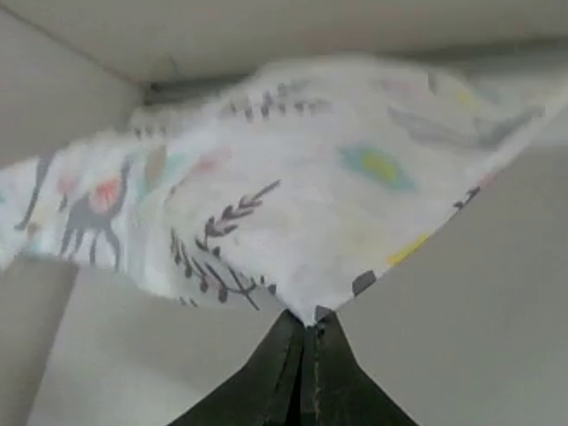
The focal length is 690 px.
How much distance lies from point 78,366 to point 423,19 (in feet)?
1.831

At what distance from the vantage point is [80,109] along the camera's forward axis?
35.69 inches

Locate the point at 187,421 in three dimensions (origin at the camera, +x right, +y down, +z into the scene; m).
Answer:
(-0.012, 0.027, 0.087)

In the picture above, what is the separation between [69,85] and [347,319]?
51.6 cm

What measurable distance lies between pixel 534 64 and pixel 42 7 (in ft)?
1.808

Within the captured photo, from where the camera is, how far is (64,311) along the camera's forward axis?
91.1 centimetres

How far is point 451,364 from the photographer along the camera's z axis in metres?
0.509

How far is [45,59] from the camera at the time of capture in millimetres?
872

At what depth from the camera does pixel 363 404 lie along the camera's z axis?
0.295ft

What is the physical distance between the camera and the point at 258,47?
29.12 inches

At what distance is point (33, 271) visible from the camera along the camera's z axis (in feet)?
2.886

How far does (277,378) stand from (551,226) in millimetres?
443

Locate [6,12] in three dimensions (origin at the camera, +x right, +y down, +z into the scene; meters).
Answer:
(-0.326, -0.236, 0.834)

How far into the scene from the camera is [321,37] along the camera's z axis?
0.677 meters

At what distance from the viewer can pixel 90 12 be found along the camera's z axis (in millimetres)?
779

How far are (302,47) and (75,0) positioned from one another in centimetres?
25.9

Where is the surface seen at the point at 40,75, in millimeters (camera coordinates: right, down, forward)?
(-298, -170, 868)
